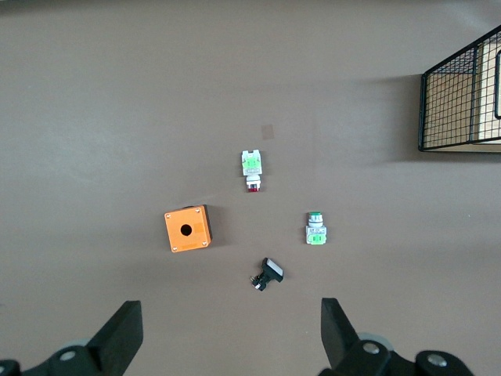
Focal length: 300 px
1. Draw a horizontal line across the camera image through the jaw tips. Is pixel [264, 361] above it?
No.
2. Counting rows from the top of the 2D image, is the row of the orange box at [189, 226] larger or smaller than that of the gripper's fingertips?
Smaller.
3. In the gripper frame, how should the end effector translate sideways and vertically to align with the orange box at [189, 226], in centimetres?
Left 11 cm and down 4 cm.
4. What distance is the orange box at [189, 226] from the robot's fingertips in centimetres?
43 cm.
